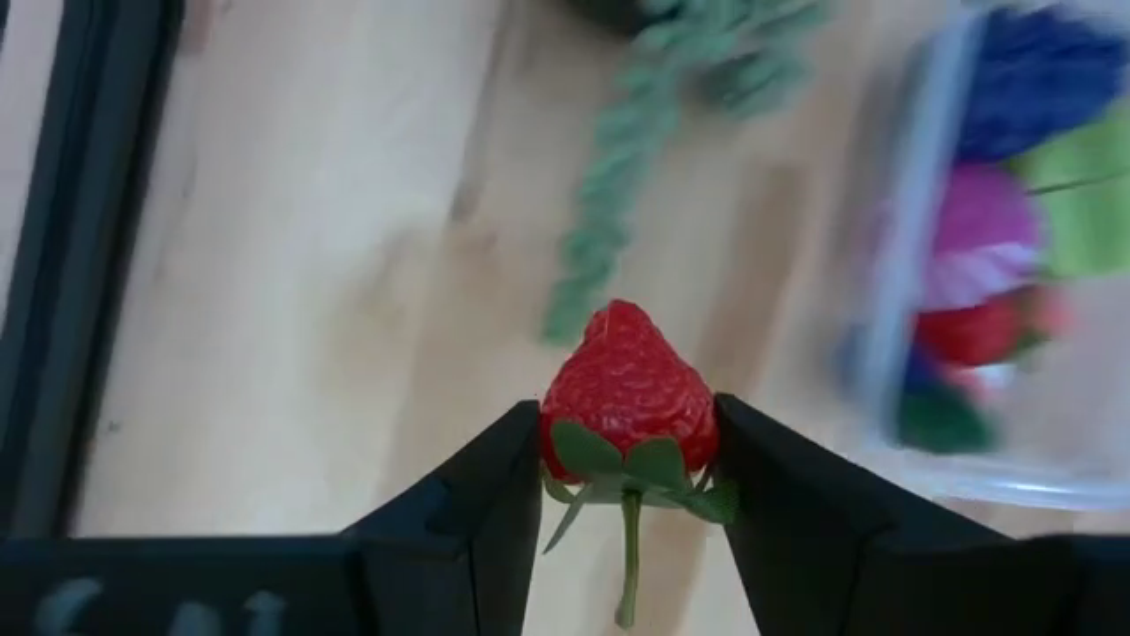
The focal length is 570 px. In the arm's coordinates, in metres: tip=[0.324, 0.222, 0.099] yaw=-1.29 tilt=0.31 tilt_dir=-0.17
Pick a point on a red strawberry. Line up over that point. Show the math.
Red strawberry: at (625, 389)
Where the gripper would land: (623, 423)
Error right in the image: about -0.003 m
Error up in the image: about 0.010 m
Image right, in the arm's axes = (cos(yaw), sin(yaw)) = (cos(-1.29), sin(-1.29)) = (0.277, -0.961)
Image up, in the arm's axes = (-sin(yaw), cos(yaw)) = (0.961, 0.277)
Move = error right * image right + error up * image up = -0.003 * (0.277, -0.961) + 0.010 * (0.961, 0.277) = (0.009, 0.006) m
Goal = tip + move = (0.324, 0.222) + (0.009, 0.006) = (0.333, 0.228) m
Length of the move = sqrt(0.009^2 + 0.006^2) = 0.011 m
Lined up before the move (within 0.02 m)? 0.011 < 0.02, so yes
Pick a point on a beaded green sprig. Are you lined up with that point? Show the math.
Beaded green sprig: at (744, 89)
Where the gripper would land: (623, 423)
Error right in the image: about 0.056 m
Error up in the image: about 0.090 m
Image right, in the arm's axes = (cos(yaw), sin(yaw)) = (cos(-1.29), sin(-1.29)) = (0.277, -0.961)
Image up, in the arm's axes = (-sin(yaw), cos(yaw)) = (0.961, 0.277)
Move = error right * image right + error up * image up = 0.056 * (0.277, -0.961) + 0.090 * (0.961, 0.277) = (0.102, -0.029) m
Goal = tip + move = (0.324, 0.222) + (0.102, -0.029) = (0.426, 0.193) m
Length of the move = sqrt(0.102^2 + (-0.029)^2) = 0.106 m
Lined up (within 0.02 m)? 0.106 >= 0.02, so no
